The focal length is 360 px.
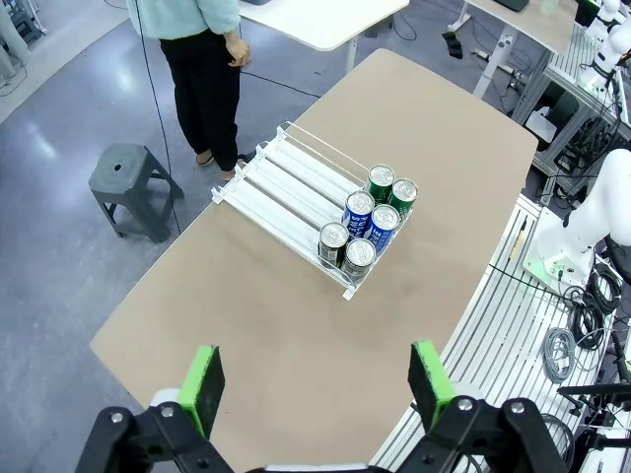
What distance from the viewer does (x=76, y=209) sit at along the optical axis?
5.683 feet

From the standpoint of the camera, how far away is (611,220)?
1.896ft

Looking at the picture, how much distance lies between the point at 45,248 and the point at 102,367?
798 mm

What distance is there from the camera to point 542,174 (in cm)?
196.7

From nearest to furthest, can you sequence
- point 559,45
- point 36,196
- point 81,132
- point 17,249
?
1. point 559,45
2. point 17,249
3. point 36,196
4. point 81,132

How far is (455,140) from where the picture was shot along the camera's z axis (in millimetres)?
893

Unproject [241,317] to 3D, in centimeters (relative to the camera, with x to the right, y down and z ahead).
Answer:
(-15.0, 15.6, 68.2)

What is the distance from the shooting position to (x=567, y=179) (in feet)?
5.968

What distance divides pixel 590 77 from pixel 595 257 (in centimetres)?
107.3

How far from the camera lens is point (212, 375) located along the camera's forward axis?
0.427 feet

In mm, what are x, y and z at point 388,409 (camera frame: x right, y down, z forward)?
(139, 329, 621)

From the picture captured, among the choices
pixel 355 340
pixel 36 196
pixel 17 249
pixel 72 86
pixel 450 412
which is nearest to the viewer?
pixel 450 412

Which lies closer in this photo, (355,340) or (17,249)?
(355,340)

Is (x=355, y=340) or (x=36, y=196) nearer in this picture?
(x=355, y=340)

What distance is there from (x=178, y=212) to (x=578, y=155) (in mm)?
2377

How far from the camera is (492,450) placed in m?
0.088

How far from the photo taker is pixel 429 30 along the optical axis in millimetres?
2598

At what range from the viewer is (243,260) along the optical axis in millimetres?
730

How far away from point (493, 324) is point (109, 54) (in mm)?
3148

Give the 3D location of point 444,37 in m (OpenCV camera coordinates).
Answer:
(1.082, -1.709, 2.548)

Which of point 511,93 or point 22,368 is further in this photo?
point 511,93

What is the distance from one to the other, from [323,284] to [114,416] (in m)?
0.637

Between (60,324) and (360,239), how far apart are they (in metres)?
1.685
